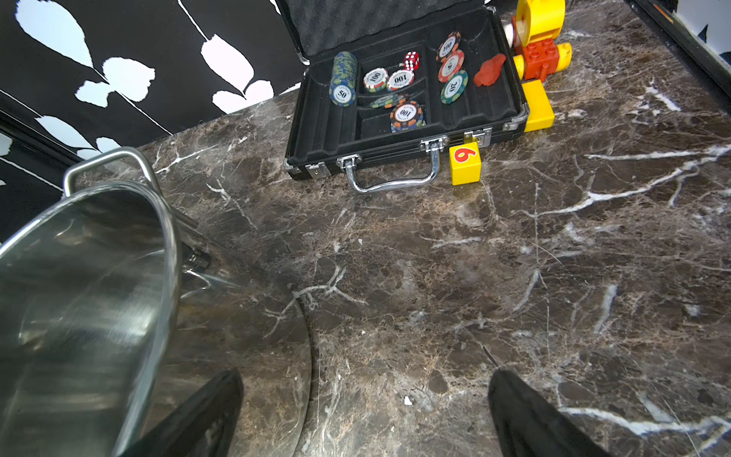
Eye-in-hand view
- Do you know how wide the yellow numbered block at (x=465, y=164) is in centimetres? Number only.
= 2.9
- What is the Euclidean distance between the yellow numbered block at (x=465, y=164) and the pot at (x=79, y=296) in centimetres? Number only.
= 39.0
